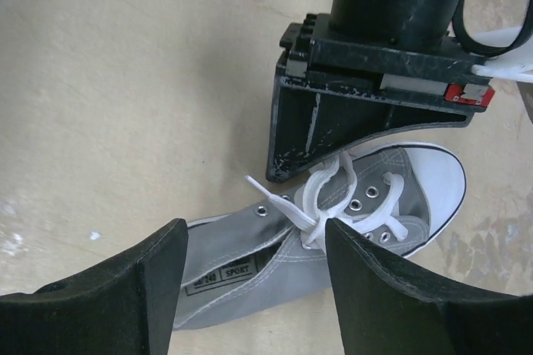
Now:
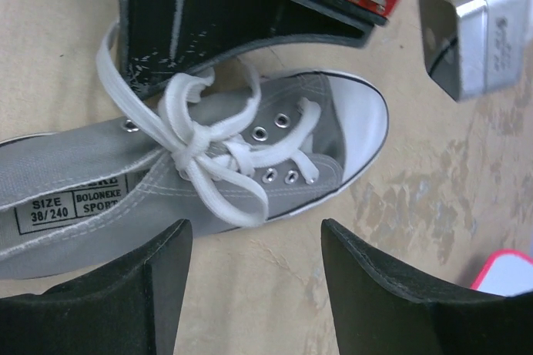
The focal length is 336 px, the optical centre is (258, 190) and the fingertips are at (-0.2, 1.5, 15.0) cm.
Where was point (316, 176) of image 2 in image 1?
[406, 234]
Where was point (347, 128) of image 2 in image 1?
[427, 190]
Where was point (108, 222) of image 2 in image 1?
[255, 285]
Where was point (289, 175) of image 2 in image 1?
[383, 236]
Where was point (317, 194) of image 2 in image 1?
[408, 248]
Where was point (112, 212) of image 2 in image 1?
[258, 278]
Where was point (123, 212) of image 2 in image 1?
[264, 277]
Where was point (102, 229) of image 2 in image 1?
[251, 291]
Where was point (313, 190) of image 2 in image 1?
[404, 246]
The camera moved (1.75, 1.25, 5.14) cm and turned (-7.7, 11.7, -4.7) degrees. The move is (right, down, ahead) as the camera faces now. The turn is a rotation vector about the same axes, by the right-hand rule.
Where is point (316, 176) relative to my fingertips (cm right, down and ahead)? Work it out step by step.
Same point in image 1: (406, 234)
Lens distortion: small
With the camera's turn undone = (406, 234) rotated by (7.7, -11.7, 4.7) degrees = (327, 196)
Shift in y = 196 - 176 = 20 px
Pixels from centre = 196 - 190 = 6 px
Depth = (focal length × move down - pixels from centre × move ahead) / shift = (336 × 1.25 - 6 × 5.14) / 20 = (420 - 30.84) / 20 = 389.16 / 20 = 19.5 cm
Right of the camera = (x - centre x) × depth / focal length = (316 - 258) × 19.5 / 336 = 3.4 cm
Down from the camera = (y - centre y) × depth / focal length = (176 - 190) × 19.5 / 336 = -0.8 cm
From the fingertips = (right, down, depth) - fingertips = (3.4, -0.8, 19.5) - (-0.2, 1.5, 15.0) = (3.6, -2.3, 4.5) cm
Would the fingertips close on that exact spot? no
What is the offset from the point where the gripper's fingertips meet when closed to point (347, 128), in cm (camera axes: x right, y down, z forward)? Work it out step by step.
Same point in image 1: (427, 190)
Lens distortion: small
With the camera's turn undone = (427, 190) rotated by (7.7, -11.7, 4.7) degrees = (350, 156)
Shift in y = 156 - 128 = 28 px
Pixels from centre = 156 - 190 = -34 px
Depth = (focal length × move down - pixels from centre × move ahead) / shift = (336 × 1.25 - (-34) × 5.14) / 28 = (420 - (-174.76)) / 28 = 594.76 / 28 = 21.2 cm
Right of the camera = (x - centre x) × depth / focal length = (347 - 258) × 21.2 / 336 = 5.6 cm
Down from the camera = (y - centre y) × depth / focal length = (128 - 190) × 21.2 / 336 = -3.9 cm
From the fingertips = (right, down, depth) - fingertips = (5.6, -3.9, 21.2) - (-0.2, 1.5, 15.0) = (5.8, -5.4, 6.2) cm
Would the fingertips close on that exact spot? no
